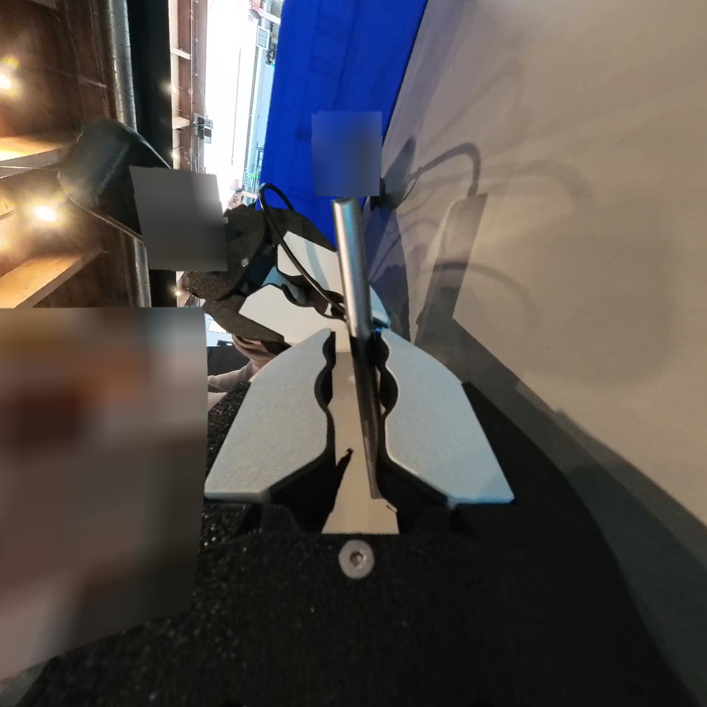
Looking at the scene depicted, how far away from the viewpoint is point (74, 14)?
3.167m

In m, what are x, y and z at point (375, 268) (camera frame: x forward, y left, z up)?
(0.248, -0.018, 0.071)

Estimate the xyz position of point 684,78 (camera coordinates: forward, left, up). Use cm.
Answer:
(6.9, -7.7, 6.4)

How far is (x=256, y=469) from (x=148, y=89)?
5.943 meters

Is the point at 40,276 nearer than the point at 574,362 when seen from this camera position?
No

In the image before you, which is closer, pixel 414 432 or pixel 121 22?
pixel 414 432

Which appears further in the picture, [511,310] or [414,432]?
[511,310]

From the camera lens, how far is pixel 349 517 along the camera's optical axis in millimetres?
215

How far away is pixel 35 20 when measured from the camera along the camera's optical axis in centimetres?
299.3

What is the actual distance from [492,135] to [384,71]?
0.609ft

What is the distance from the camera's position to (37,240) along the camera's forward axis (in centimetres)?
360.6

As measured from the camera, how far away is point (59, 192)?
3594 mm

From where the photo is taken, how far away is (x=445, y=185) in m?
0.163

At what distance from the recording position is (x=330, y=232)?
0.314 metres

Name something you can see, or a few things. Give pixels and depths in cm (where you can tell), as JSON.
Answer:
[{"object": "blue backdrop", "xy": [336, 76], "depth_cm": 24.1}, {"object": "cable", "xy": [285, 247]}, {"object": "hub", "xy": [350, 260], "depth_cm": 10.8}]

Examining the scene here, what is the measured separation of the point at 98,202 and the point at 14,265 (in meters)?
5.026

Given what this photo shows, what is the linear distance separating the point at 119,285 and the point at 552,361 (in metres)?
6.426

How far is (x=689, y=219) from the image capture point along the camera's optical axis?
64mm
